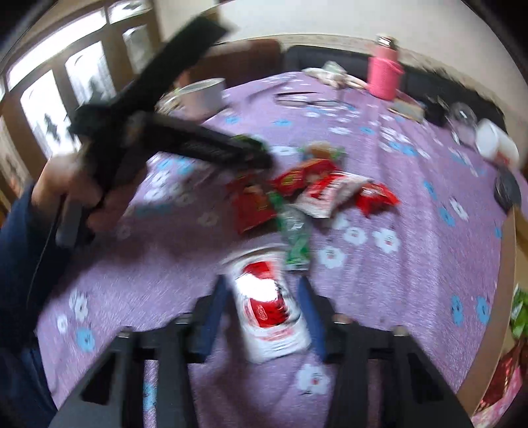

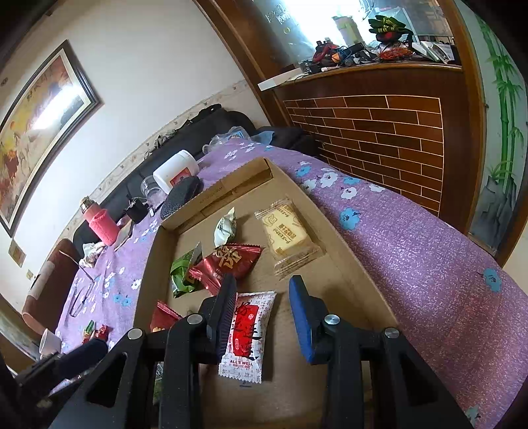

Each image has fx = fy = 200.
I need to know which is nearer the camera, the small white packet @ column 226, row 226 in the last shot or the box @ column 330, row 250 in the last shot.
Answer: The box.
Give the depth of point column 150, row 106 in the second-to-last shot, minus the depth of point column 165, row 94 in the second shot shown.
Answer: -119.0 cm.
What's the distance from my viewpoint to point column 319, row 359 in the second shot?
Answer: 6.6 cm.
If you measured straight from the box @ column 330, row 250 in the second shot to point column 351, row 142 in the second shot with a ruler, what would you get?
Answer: 85.3 cm.
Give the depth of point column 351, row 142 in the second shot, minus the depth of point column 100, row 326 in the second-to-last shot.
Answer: 69.9 cm.
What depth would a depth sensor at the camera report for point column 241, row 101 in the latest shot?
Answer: 153.2 cm.
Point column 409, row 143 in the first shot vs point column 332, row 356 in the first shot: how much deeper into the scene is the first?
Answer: 14.7 cm.
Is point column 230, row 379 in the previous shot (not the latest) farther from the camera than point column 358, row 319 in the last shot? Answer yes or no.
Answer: No.
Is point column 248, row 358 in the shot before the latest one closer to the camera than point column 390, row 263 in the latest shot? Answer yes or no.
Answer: Yes.
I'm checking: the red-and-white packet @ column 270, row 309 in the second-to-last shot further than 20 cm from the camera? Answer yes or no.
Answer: No.
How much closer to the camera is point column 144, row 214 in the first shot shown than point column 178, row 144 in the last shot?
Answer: 117.3 cm.
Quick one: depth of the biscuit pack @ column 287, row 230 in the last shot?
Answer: 19.5 cm.
